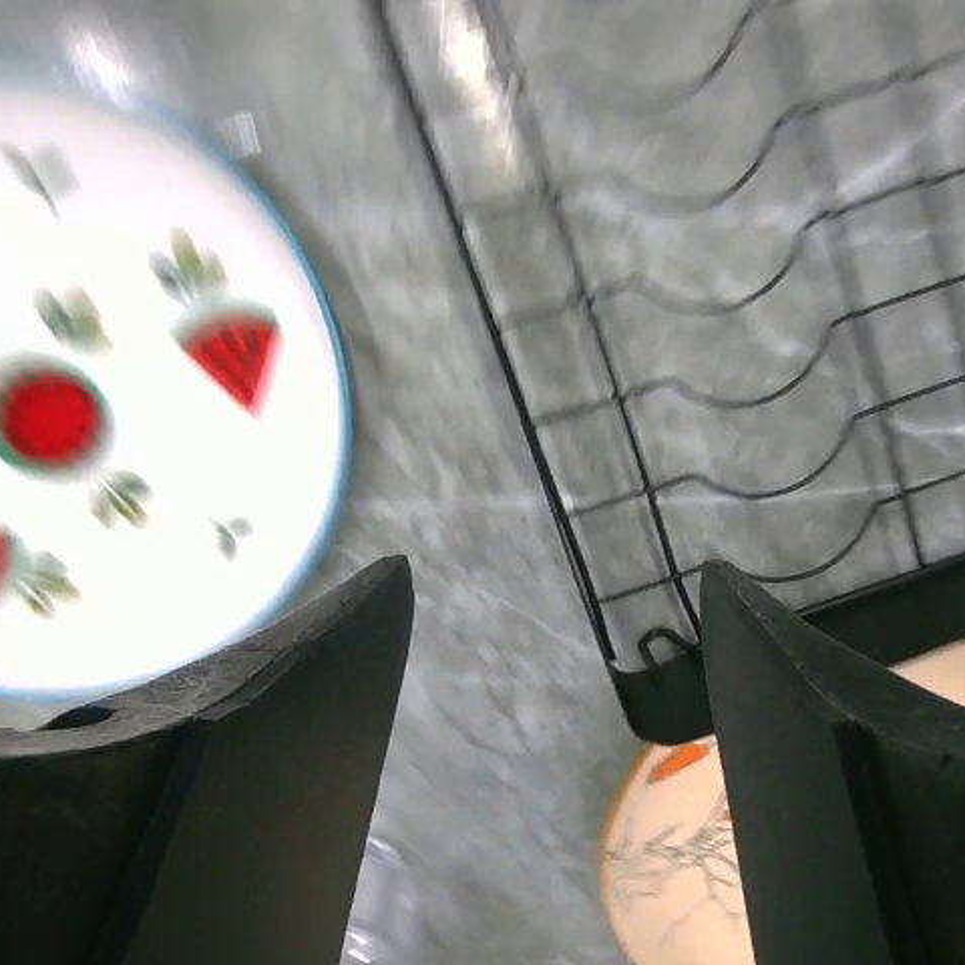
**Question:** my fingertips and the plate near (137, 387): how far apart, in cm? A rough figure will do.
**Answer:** 20 cm

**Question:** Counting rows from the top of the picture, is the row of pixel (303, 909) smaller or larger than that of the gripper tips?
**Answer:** larger

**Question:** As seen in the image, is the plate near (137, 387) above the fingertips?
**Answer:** yes

